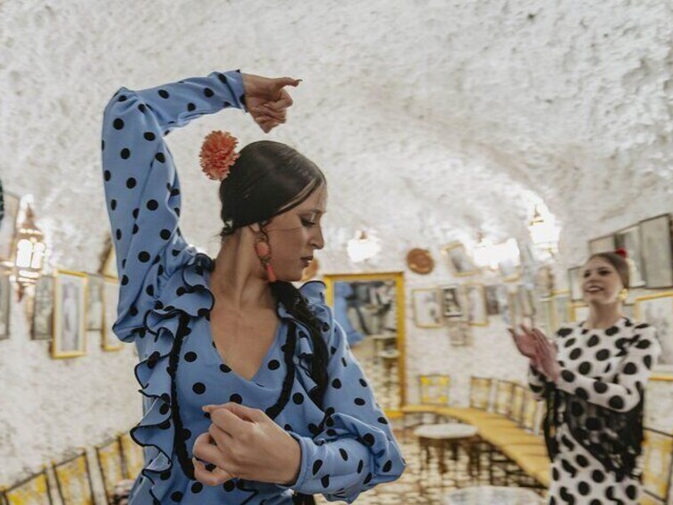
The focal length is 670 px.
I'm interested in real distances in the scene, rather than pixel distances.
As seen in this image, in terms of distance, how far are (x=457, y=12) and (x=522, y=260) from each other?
2.07 m

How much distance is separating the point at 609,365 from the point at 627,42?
1.00m

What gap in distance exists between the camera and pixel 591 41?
2.17 meters

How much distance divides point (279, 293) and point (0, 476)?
1.55 m

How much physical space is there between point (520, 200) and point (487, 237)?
2.33 feet

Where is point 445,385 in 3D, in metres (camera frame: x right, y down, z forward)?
(0.81, 0.99, 4.99)

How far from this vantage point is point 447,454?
438cm

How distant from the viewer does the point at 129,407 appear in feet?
9.82

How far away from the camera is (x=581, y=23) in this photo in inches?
83.5

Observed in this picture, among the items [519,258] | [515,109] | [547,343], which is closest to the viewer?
[547,343]

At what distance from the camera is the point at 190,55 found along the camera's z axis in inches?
90.2

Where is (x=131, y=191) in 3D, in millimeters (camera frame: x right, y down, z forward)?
(-223, -66, 731)

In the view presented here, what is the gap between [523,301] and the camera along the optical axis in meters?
3.97

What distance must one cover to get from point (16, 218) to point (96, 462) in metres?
1.11

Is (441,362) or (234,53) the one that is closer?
(234,53)

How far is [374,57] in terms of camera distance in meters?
2.65

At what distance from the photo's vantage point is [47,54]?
193 cm

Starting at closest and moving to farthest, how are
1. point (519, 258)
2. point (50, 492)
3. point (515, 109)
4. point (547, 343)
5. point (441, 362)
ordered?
point (547, 343)
point (50, 492)
point (515, 109)
point (519, 258)
point (441, 362)

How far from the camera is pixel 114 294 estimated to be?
298cm

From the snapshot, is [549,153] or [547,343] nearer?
[547,343]

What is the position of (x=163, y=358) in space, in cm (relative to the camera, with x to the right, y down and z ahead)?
(-18, 11, 69)

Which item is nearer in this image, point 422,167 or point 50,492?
point 50,492

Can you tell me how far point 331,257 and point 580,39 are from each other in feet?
10.6
